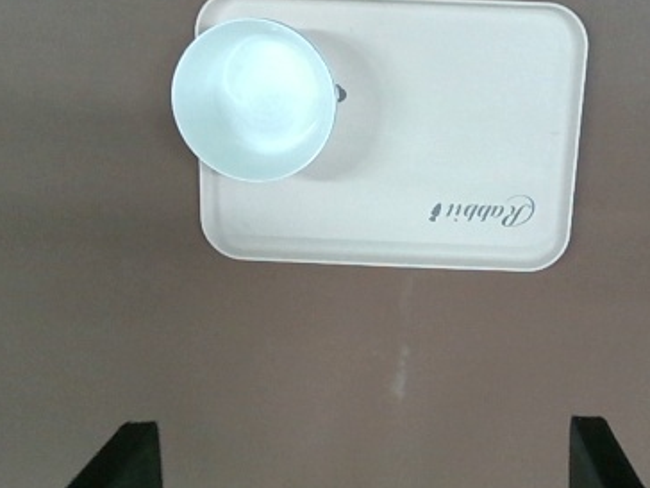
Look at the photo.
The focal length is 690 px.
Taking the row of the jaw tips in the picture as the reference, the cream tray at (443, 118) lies above it.
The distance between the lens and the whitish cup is 21.4 inches.
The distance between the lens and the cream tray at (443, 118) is 22.1 inches.
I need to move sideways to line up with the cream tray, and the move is 1.4 inches right.
